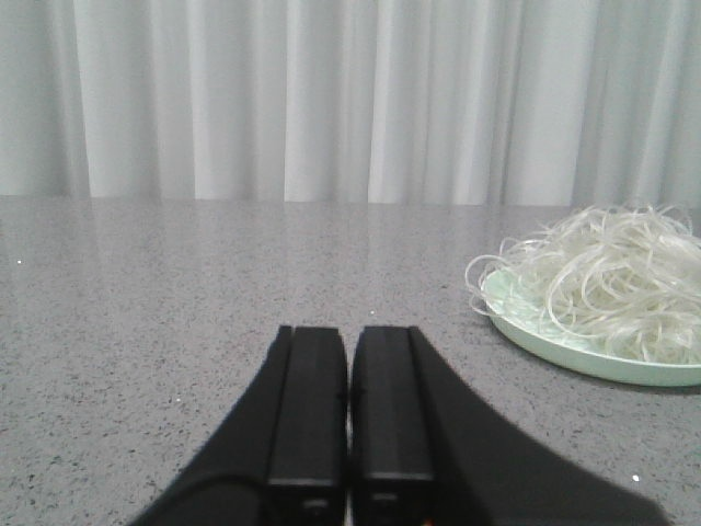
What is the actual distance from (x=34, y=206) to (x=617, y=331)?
2.391ft

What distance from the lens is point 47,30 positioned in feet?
2.519

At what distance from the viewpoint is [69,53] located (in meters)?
0.779

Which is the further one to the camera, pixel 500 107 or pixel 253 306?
pixel 500 107

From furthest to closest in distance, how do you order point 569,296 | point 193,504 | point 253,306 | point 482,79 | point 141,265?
point 482,79
point 141,265
point 253,306
point 569,296
point 193,504

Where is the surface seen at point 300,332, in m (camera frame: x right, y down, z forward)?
(-0.011, 0.019, 0.111)

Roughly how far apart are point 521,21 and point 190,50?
0.464 meters

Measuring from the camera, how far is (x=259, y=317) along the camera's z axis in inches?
16.19

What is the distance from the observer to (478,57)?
29.41 inches

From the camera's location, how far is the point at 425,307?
0.434m

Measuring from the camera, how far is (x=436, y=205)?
797mm

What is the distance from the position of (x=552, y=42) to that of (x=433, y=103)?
7.13 inches

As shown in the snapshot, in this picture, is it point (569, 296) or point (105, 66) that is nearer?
point (569, 296)

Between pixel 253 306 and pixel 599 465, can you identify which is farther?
pixel 253 306

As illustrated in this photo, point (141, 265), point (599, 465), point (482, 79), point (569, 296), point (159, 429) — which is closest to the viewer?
point (599, 465)

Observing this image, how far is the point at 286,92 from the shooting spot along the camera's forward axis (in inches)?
30.42

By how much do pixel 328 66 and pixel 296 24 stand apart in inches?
2.78

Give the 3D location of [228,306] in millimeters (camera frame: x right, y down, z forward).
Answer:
(-98, 54, 430)

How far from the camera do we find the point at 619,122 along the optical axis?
31.61 inches

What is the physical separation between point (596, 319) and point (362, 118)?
0.511 metres

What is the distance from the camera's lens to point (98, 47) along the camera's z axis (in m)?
0.748

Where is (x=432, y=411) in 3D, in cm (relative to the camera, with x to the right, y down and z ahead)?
(1.3, 2.7, 8.4)
